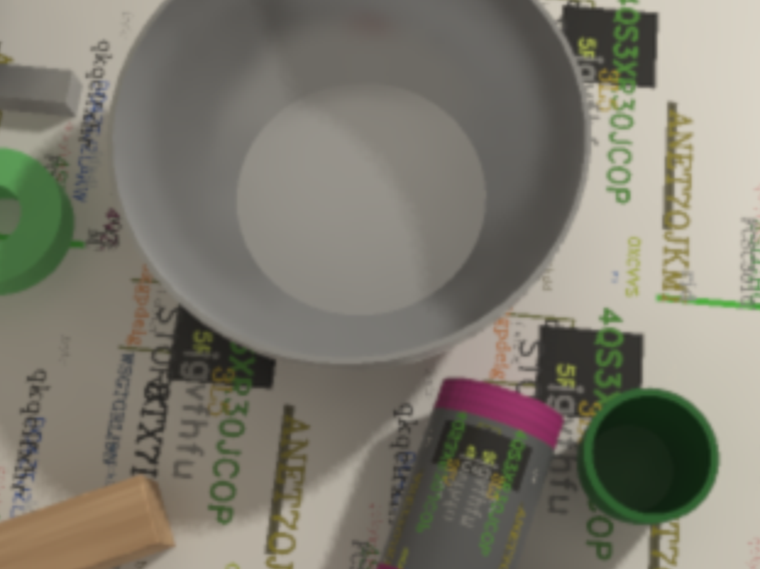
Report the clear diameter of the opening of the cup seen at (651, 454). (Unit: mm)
51
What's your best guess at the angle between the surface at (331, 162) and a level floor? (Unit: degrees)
0
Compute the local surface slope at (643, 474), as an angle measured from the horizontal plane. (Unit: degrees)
0
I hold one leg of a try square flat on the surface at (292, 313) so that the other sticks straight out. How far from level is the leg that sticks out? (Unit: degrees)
47
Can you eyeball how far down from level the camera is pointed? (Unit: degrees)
72
